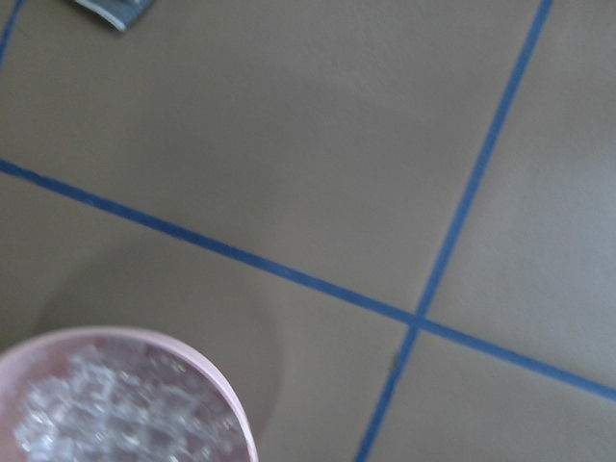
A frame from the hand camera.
Q1. Please report the distance between the lens and the point at (577, 48).
A1. 38.0 cm.

Q2. Please report the distance between the lens and the point at (391, 315).
A2. 37.6 cm.

Q3. Please report the distance between the lens and the point at (528, 263).
A3. 38.1 cm.

Q4. Please report the distance between the lens and the point at (54, 121).
A4. 36.4 cm.

Q5. Please report the distance between the lens and the point at (442, 99).
A5. 37.6 cm.

Q6. Please report the distance between the lens and the point at (401, 78).
A6. 37.4 cm.

Q7. Depth of the point at (1, 206) from the viewer?
A7. 36.3 cm.

